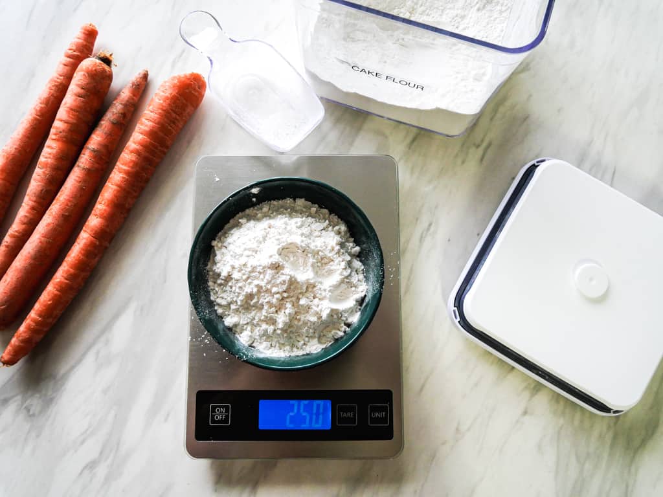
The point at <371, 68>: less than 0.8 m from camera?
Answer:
yes
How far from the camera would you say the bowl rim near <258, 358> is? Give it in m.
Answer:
approx. 0.417 m
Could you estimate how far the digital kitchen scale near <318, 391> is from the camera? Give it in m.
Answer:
approx. 0.469 m
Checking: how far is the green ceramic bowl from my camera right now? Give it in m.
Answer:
approx. 0.450 m
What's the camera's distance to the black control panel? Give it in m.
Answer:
approx. 0.466 m
